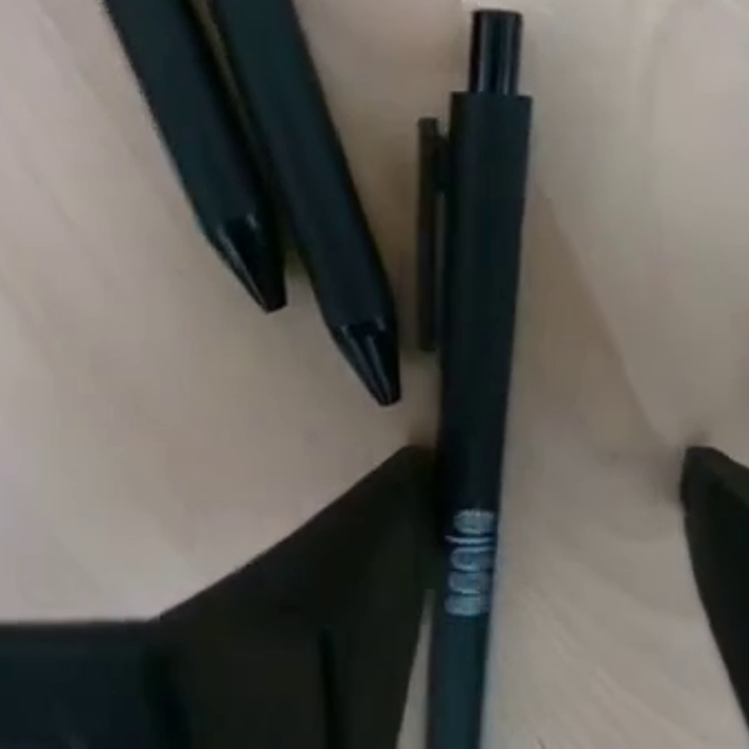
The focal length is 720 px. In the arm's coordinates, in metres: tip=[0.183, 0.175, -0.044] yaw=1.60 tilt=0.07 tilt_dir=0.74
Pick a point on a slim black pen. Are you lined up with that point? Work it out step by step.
Slim black pen: at (298, 141)
Where the gripper would land: (552, 476)
Offset right in the picture ≈ -0.027 m
Offset up in the picture ≈ 0.052 m
Picture right, in the arm's axes = (cos(yaw), sin(yaw)) = (cos(1.60), sin(1.60)) = (-0.029, 1.000)
Picture up, in the arm's axes = (-sin(yaw), cos(yaw)) = (-1.000, -0.029)
Move = offset right * picture right + offset up * picture up = -0.027 * (-0.029, 1.000) + 0.052 * (-1.000, -0.029) = (-0.051, -0.029) m
Target = tip + move = (0.183, 0.175) + (-0.051, -0.029) = (0.132, 0.146) m
Distance to move = sqrt((-0.051)^2 + (-0.029)^2) = 0.059 m
Lined up (within 0.02 m)? 0.059 >= 0.02, so no
